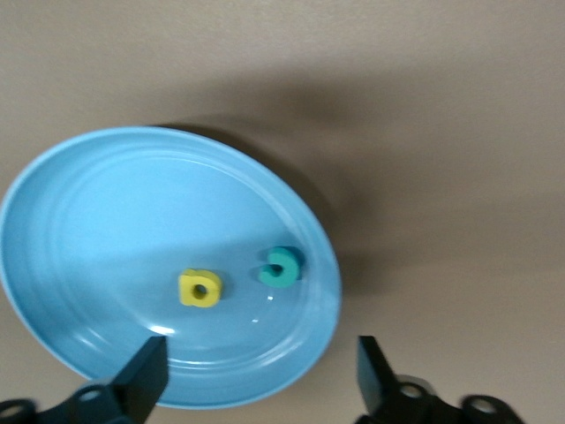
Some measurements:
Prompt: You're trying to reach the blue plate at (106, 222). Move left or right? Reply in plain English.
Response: To center on the blue plate at (106, 222), the arm must translate left.

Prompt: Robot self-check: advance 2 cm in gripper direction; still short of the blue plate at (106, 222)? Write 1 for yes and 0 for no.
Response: 1

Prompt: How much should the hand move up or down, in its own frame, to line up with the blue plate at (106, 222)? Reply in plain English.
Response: In the gripper frame, the vertical correction needed to align with the blue plate at (106, 222) is 5.5 cm up.

